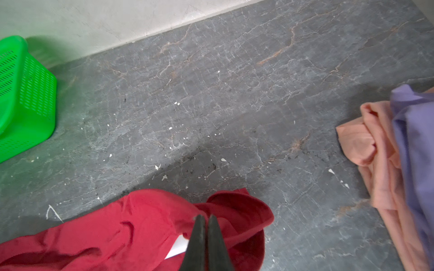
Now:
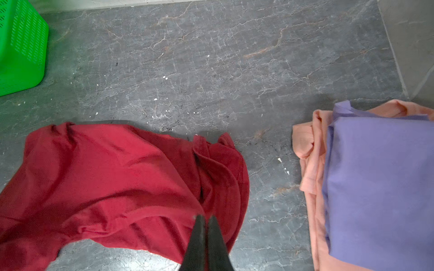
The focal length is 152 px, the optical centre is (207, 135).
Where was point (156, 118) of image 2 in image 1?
[174, 148]
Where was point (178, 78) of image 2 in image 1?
[191, 101]
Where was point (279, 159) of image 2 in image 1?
[331, 170]
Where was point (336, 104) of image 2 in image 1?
[393, 92]
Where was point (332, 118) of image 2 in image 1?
[393, 110]
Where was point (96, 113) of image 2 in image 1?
[110, 155]
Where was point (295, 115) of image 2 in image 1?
[335, 115]
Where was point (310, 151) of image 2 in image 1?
[373, 155]
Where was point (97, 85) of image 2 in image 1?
[107, 125]
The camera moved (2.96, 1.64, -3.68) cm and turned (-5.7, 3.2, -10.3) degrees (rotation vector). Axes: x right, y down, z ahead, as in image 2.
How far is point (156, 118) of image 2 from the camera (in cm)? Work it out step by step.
Same point in image 1: (174, 148)
Lens distortion: small
Without the rotation = (174, 148) rotated by (5.7, -3.2, 10.3) degrees = (165, 126)
Shift in x = 165 − 156 = 9 px, too small to triangulate
Depth by eye ≈ 32.3 cm
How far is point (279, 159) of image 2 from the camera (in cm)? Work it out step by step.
Same point in image 1: (331, 170)
Lens distortion: small
Without the rotation = (331, 170) rotated by (5.7, -3.2, 10.3) degrees = (309, 173)
Shift in x = 309 − 279 = 30 px
Pixels from centre = 309 − 207 = 102 px
Depth = (focal length × move right − pixels from centre × move ahead) / shift = (152 × 2.96 − 102 × (-3.68)) / 30 = (449.92 − (-375.36)) / 30 = 825.28 / 30 = 27.5 cm
